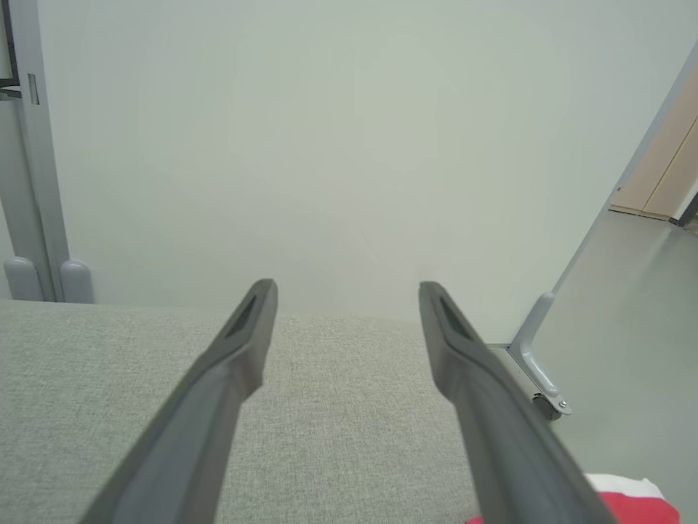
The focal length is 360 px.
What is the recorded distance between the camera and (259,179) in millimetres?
537

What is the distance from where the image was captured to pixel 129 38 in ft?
1.358

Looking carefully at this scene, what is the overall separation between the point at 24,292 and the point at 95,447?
0.476 m

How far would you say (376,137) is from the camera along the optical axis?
1.818ft

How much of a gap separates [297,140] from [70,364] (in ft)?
1.304

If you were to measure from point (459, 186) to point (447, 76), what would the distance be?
0.594ft

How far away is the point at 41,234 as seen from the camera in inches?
19.44

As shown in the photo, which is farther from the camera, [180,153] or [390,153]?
[390,153]

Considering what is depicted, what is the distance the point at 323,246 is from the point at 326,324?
0.279 metres

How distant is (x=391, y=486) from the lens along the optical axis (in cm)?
22.5

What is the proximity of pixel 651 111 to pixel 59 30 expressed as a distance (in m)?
0.933

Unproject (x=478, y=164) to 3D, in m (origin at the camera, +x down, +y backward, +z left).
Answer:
(-0.167, -0.623, -0.220)

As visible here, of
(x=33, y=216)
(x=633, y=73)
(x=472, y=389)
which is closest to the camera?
(x=472, y=389)

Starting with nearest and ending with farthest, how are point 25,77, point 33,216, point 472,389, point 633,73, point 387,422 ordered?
1. point 472,389
2. point 387,422
3. point 25,77
4. point 33,216
5. point 633,73

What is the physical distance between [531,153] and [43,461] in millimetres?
731

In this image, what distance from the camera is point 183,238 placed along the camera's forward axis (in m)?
0.549

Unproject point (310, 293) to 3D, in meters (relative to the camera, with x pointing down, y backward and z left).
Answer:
(0.057, -0.659, 0.071)

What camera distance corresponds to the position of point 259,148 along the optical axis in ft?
1.691

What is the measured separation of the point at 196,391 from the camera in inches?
2.69

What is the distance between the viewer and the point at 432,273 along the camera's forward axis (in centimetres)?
71.2

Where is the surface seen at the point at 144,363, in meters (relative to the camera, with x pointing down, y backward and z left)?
(0.075, -0.257, 0.150)

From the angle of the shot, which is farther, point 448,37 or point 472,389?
point 448,37

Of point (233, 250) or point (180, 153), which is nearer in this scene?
point (180, 153)
